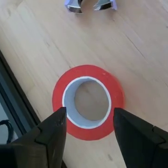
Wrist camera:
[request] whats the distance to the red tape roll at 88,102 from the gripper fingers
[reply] 35 mm
